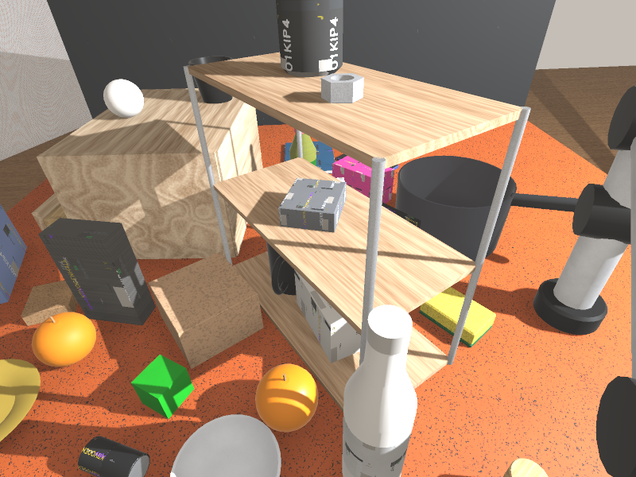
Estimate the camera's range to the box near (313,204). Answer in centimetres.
Roughly 44 cm from the viewpoint.
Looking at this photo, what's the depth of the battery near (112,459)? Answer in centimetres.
That's 37 cm.
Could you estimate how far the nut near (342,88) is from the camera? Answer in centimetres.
Depth: 31 cm.
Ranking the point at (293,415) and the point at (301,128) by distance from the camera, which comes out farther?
Looks like the point at (293,415).
